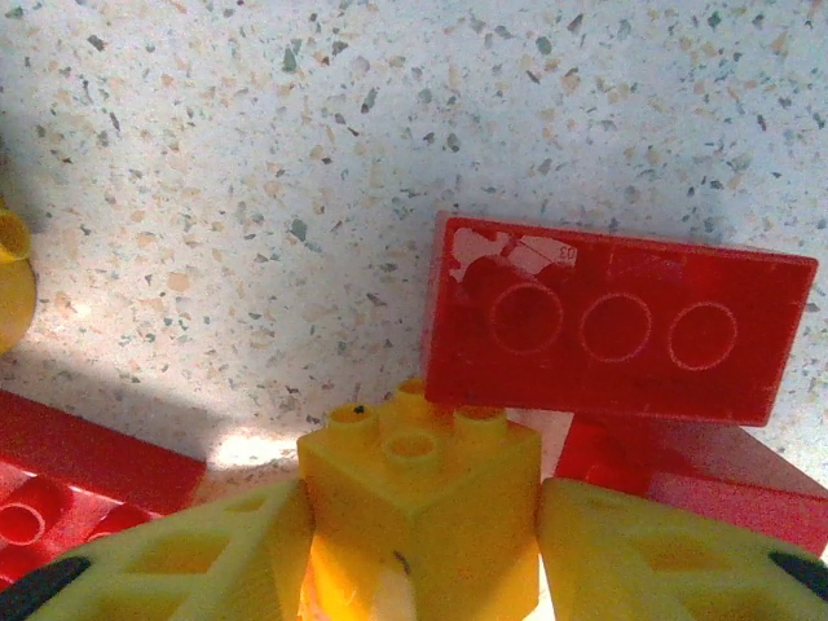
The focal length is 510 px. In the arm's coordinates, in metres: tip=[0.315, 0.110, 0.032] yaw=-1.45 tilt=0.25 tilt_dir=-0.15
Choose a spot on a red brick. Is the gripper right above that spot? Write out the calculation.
Red brick: at (621, 324)
Spot straight below the gripper: (423, 503)
Error right in the image ≈ 0.035 m
Error up in the image ≈ 0.033 m
Image right, in the arm's axes = (cos(yaw), sin(yaw)) = (cos(-1.45), sin(-1.45)) = (0.121, -0.993)
Image up, in the arm's axes = (-sin(yaw), cos(yaw)) = (0.993, 0.121)
Move = error right × image right + error up × image up = 0.035 × (0.121, -0.993) + 0.033 × (0.993, 0.121) = (0.037, -0.031) m
Target = tip + move = (0.315, 0.110) + (0.037, -0.031) = (0.352, 0.079) m
Distance to move = √(0.037² + (-0.031)²) = 0.048 m
Lined up (within 0.02 m)? 0.048 ≥ 0.02, so no
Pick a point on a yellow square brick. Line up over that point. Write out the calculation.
Yellow square brick: at (421, 498)
Spot straight below the gripper: (423, 503)
Error right in the image ≈ -0.001 m
Error up in the image ≈ 0.010 m
Image right, in the arm's axes = (cos(yaw), sin(yaw)) = (cos(-1.45), sin(-1.45)) = (0.121, -0.993)
Image up, in the arm's axes = (-sin(yaw), cos(yaw)) = (0.993, 0.121)
Move = error right × image right + error up × image up = -0.001 × (0.121, -0.993) + 0.010 × (0.993, 0.121) = (0.010, 0.002) m
Target = tip + move = (0.315, 0.110) + (0.010, 0.002) = (0.325, 0.112) m
Distance to move = √(0.010² + 0.002²) = 0.010 m
Lined up before the move (within 0.02 m)? 0.010 < 0.02, so yes
